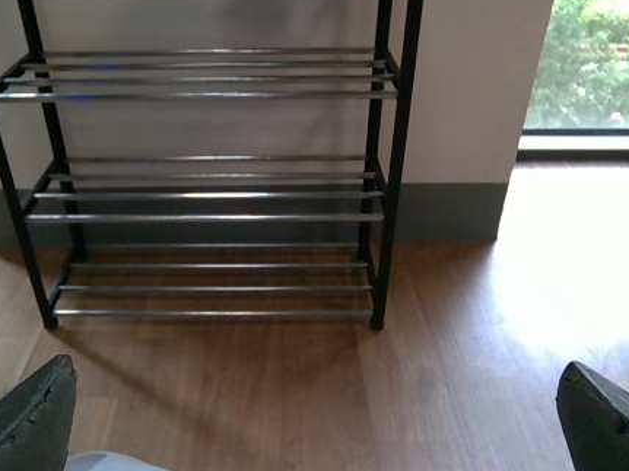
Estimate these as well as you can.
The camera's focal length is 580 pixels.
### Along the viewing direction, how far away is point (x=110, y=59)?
84.7 cm

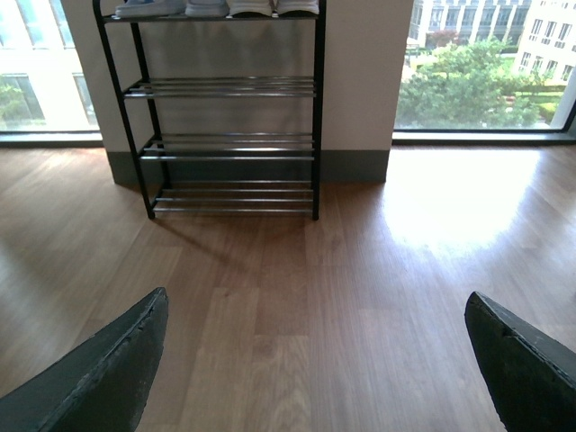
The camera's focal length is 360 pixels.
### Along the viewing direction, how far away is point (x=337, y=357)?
67.5 cm

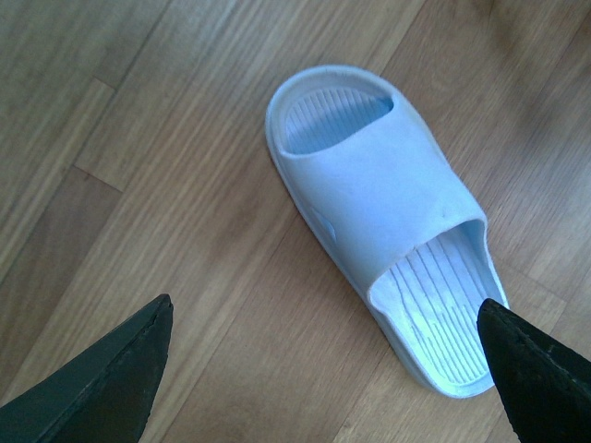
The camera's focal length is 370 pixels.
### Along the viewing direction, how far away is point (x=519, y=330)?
8.4 cm

